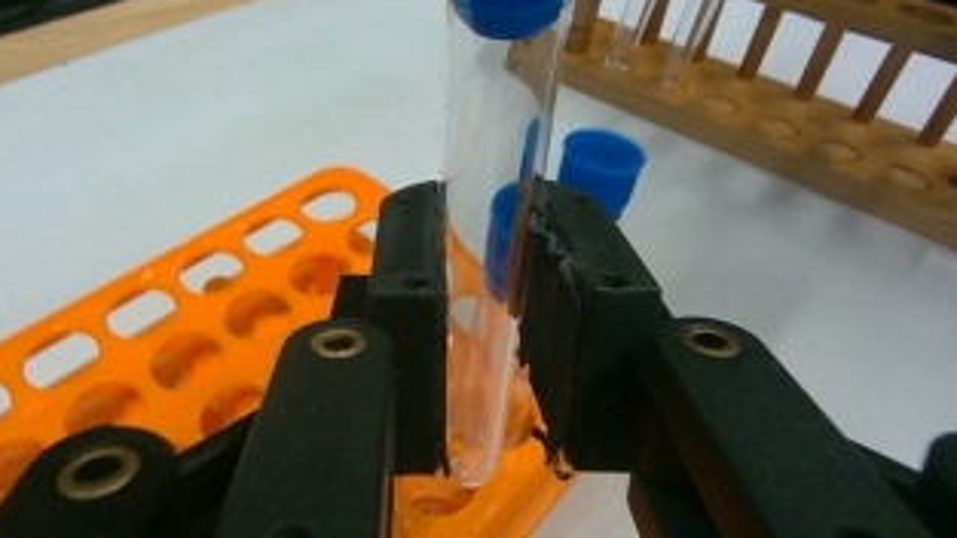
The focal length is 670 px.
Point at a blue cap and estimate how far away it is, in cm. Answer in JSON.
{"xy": [603, 160], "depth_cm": 13.1}
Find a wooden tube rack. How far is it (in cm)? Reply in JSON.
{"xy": [949, 194], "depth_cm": 29.9}
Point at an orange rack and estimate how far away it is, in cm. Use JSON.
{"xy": [154, 356], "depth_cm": 17.1}
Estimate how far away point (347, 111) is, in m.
0.350
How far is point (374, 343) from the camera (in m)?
0.070
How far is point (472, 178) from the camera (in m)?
0.077
